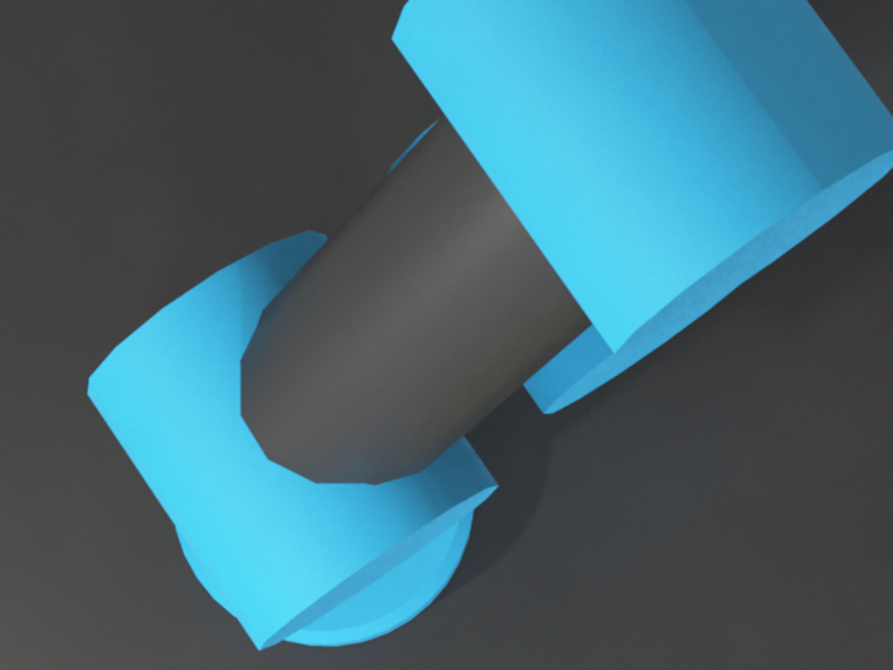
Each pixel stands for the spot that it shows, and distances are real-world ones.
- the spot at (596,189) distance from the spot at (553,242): 0.8 inches
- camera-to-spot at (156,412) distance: 22.8 inches
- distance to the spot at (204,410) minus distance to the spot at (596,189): 4.8 inches
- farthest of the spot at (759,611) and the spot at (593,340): The spot at (759,611)
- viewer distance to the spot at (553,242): 18.6 inches
